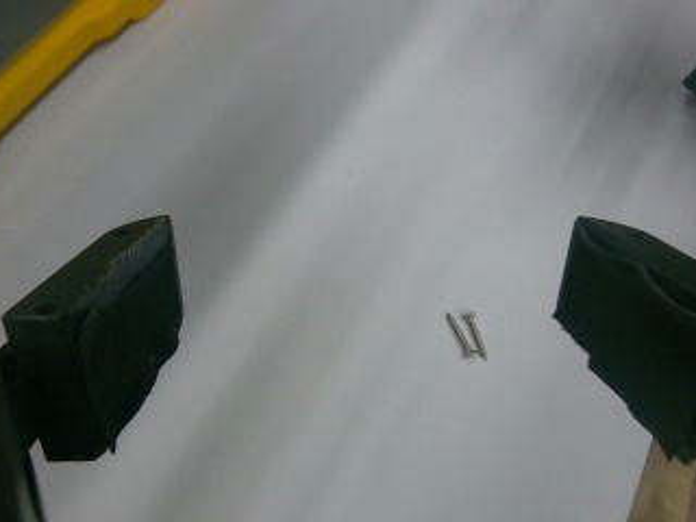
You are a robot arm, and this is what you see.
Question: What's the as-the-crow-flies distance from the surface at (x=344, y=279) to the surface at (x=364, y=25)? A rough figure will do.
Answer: 0.17 metres

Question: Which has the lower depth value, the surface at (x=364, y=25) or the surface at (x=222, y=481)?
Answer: the surface at (x=222, y=481)

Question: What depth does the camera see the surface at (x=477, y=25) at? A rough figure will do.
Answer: 0.31 metres

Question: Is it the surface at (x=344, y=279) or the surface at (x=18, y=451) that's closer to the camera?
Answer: the surface at (x=18, y=451)

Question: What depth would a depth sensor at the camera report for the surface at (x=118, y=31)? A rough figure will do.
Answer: 0.27 metres

